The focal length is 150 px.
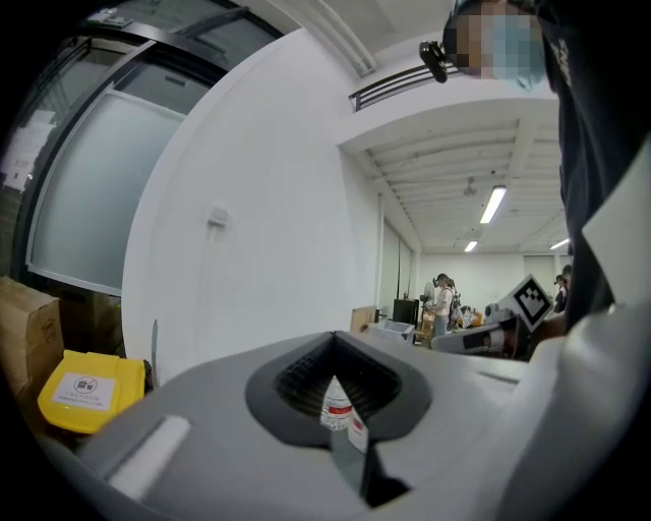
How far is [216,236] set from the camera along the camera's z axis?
0.66 meters

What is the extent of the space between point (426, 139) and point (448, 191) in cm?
108.8

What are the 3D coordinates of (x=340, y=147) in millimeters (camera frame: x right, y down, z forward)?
(135, -1183, 1398)

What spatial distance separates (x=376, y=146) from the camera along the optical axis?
1.42m

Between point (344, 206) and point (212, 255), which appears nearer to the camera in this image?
point (212, 255)

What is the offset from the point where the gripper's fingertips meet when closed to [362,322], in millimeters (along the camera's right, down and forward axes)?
(400, 666, 1576)

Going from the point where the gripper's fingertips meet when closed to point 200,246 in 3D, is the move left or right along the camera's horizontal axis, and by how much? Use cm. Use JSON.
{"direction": "left", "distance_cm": 60.0}

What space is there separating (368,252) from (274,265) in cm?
126.4

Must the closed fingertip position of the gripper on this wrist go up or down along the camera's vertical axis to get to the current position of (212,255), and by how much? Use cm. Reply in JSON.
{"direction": "up", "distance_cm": 7.3}

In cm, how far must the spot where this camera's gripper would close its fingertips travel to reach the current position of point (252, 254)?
81.7

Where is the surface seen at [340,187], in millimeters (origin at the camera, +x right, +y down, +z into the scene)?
(125, -700, 1407)

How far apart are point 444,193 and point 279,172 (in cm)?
239.5

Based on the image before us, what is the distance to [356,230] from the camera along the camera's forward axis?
1.63 metres

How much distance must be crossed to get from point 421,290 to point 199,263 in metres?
5.58

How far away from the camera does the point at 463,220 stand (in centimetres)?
252.5

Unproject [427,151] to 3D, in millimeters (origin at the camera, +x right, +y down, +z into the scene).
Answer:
(1098, -1194, 1300)

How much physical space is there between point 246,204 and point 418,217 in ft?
10.63

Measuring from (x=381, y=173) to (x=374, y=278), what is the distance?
1.43 meters

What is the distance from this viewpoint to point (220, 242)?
26.44 inches

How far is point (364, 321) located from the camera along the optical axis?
171.8 centimetres

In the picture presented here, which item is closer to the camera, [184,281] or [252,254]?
[184,281]

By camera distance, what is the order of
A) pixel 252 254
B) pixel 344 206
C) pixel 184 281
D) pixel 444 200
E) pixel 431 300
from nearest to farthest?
pixel 184 281, pixel 252 254, pixel 344 206, pixel 444 200, pixel 431 300

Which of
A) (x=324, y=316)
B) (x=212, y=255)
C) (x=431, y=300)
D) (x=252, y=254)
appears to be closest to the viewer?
(x=212, y=255)

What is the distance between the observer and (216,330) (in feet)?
2.09

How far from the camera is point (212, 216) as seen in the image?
63.2 centimetres

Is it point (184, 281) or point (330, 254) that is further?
point (330, 254)

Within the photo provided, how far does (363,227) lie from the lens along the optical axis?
174.7 centimetres
